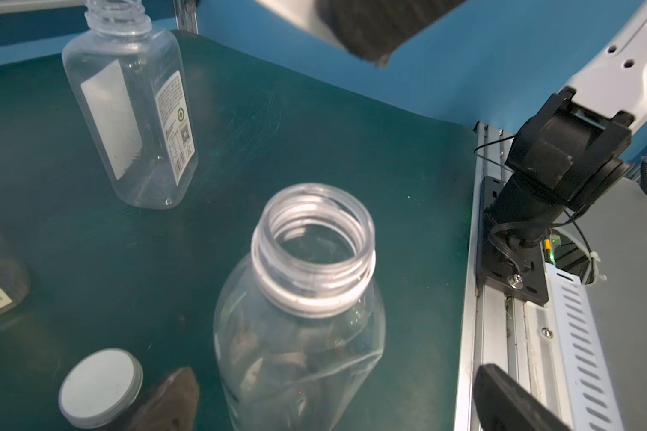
Which way and how far, horizontally and vertically, to line the fingers up with the white cap?

Left by 14.3 cm, down by 8.0 cm.

I'd like the distance from the camera to the white cap.

17.3 cm.

